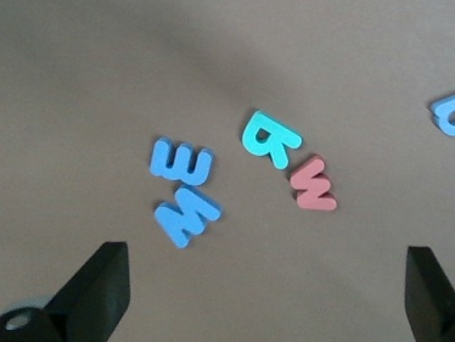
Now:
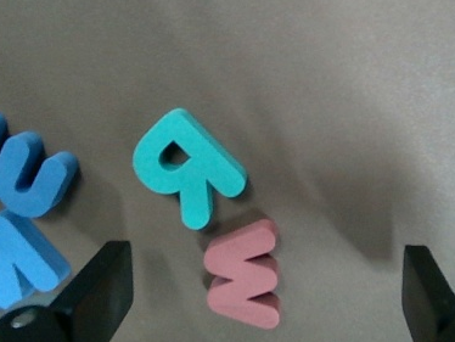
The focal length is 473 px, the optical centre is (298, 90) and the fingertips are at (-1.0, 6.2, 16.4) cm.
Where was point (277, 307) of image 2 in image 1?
[334, 198]
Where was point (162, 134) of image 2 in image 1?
[254, 126]
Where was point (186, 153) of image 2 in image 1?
[268, 132]
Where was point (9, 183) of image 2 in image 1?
[183, 170]
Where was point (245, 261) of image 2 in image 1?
[311, 178]
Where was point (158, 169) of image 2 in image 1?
[256, 144]
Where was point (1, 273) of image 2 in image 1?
[190, 216]
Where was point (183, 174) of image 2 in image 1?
[269, 143]
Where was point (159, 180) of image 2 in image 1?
[258, 149]
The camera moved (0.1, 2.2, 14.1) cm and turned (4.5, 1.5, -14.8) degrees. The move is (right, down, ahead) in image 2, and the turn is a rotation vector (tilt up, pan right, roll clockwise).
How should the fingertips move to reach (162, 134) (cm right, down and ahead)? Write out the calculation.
Match in image 1: (254, 126)
Lens distortion: small
Without the rotation = (254, 126) rotated by (-4.5, -1.5, 14.8) degrees = (229, 149)
Parallax in x = 229 - 162 = 67 px
Pixels from centre = 229 - 298 = -69 px
Depth = (focal length · move right - pixels from centre · move ahead) / parallax = (473 · 0.1 - (-69) · 14.1) / 67 = (47.3 - (-972.9)) / 67 = 1020.2 / 67 = 15.2 cm
Right of the camera = (x - centre x) · depth / focal length = (162 - 298) · 15.2 / 473 = -4.4 cm
Down from the camera = (y - centre y) · depth / focal length = (134 - 90) · 15.2 / 473 = 1.4 cm
From the fingertips = (right, down, depth) - fingertips = (-4.4, 1.4, 15.2) - (-1.0, 6.2, 16.4) = (-3.4, -4.8, -1.2) cm
Between the fingers? no
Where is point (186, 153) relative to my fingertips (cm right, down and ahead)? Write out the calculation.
Match in image 1: (268, 132)
Lens distortion: small
Without the rotation = (268, 132) rotated by (-4.5, -1.5, 14.8) degrees = (241, 159)
Parallax in x = 241 - 186 = 55 px
Pixels from centre = 241 - 298 = -57 px
Depth = (focal length · move right - pixels from centre · move ahead) / parallax = (473 · 0.1 - (-57) · 14.1) / 55 = (47.3 - (-803.7)) / 55 = 851 / 55 = 15.5 cm
Right of the camera = (x - centre x) · depth / focal length = (186 - 298) · 15.5 / 473 = -3.7 cm
Down from the camera = (y - centre y) · depth / focal length = (153 - 90) · 15.5 / 473 = 2.1 cm
From the fingertips = (right, down, depth) - fingertips = (-3.7, 2.1, 15.5) - (-1.0, 6.2, 16.4) = (-2.7, -4.1, -0.9) cm
Between the fingers? no
